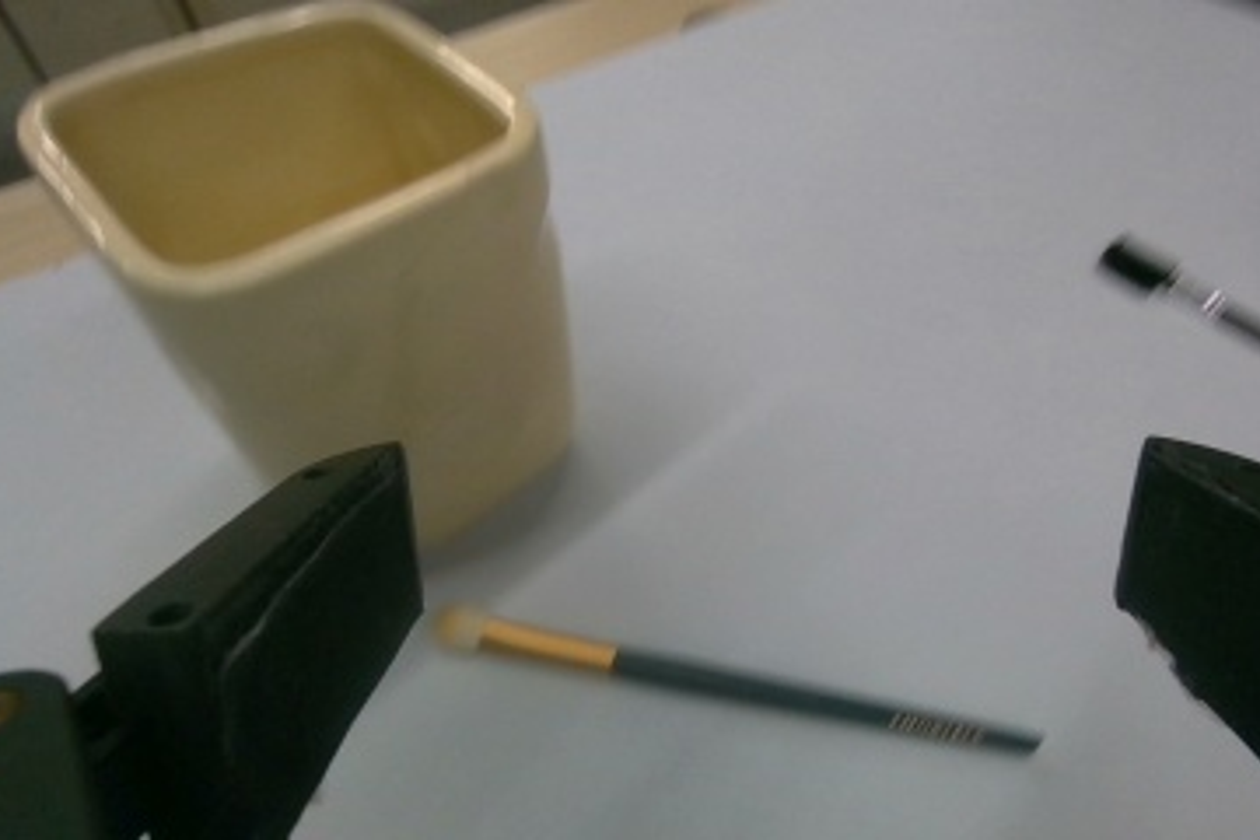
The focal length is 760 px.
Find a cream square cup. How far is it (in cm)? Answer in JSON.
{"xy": [320, 246], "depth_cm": 12.9}
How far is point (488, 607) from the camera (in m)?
0.208
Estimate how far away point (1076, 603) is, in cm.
21.6
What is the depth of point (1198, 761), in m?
0.191
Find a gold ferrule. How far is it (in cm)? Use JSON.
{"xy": [551, 642], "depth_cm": 19.9}
